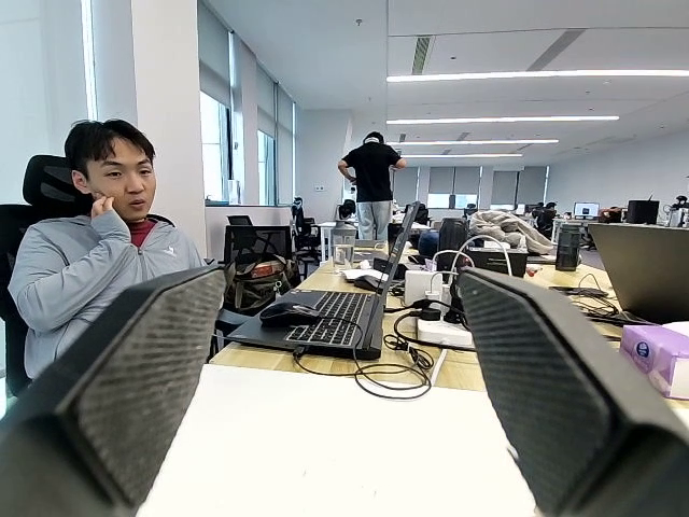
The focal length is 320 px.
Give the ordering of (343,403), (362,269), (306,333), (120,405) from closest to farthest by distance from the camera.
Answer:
(120,405) → (343,403) → (306,333) → (362,269)

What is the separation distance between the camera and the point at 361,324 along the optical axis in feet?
2.07

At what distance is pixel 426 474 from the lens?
28.9 cm

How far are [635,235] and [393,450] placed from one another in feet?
2.29

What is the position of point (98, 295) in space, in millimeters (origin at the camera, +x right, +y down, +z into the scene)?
(-557, 67, 748)

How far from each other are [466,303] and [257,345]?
1.680 feet

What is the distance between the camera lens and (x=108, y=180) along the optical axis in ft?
2.62

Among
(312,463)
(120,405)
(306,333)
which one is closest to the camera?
(120,405)

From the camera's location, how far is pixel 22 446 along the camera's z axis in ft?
0.14

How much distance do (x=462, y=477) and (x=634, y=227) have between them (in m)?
0.67

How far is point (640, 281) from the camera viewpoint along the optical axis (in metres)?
0.71

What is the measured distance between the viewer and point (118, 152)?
0.80 meters

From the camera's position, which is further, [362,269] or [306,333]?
[362,269]

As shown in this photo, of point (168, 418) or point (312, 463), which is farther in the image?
point (312, 463)

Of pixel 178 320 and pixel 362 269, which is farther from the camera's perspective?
pixel 362 269

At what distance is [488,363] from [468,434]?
31.6 cm

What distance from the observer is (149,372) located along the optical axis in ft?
0.21

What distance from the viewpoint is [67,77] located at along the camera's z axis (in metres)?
1.23

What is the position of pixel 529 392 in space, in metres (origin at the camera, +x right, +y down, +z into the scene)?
(0.037, 0.025, 0.065)

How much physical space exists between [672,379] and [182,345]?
0.61 metres

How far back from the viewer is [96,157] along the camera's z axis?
78.1 centimetres

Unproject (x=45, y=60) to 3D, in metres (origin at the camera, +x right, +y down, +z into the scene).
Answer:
(-1.137, -0.790, 1.219)

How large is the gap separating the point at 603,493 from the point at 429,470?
288mm
